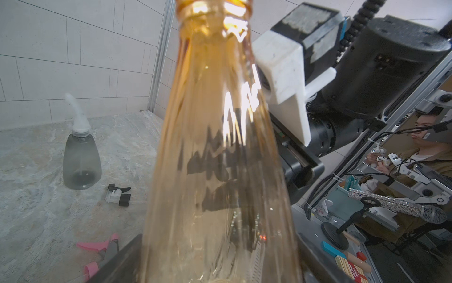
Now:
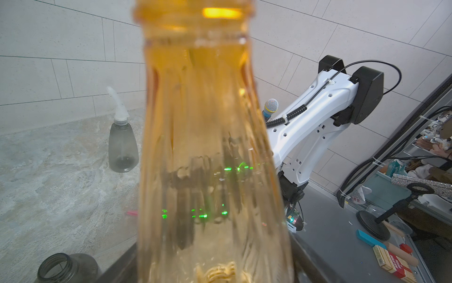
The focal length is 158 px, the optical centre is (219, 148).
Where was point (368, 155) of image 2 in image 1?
[329, 171]
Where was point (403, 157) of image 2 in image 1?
[357, 174]
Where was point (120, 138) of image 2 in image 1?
[78, 151]
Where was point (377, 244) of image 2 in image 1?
[338, 254]
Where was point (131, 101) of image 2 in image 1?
[97, 108]
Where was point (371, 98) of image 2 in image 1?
moved
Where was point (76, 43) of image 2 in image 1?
[31, 40]
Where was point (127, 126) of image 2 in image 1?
[88, 138]
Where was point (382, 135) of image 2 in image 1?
[340, 153]
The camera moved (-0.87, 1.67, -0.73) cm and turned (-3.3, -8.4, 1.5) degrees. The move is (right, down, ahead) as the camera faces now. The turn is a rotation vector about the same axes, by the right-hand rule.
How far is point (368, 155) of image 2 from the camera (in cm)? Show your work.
In image 1: (329, 171)
Lens distortion: small
Corrected for the turn = (329, 171) rotated by (3.3, 8.4, -1.5) degrees = (367, 161)
Parallax in y = 161 − 155 = 6 px, too small to triangulate
Depth by eye ≈ 64.9 cm
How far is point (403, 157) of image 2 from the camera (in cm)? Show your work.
In image 1: (357, 174)
Lens distortion: small
Corrected for the turn = (357, 174) rotated by (3.3, 8.4, -1.5) degrees = (403, 164)
Parallax in y = 164 − 157 = 7 px, too small to triangulate
Depth by eye ≈ 57.9 cm
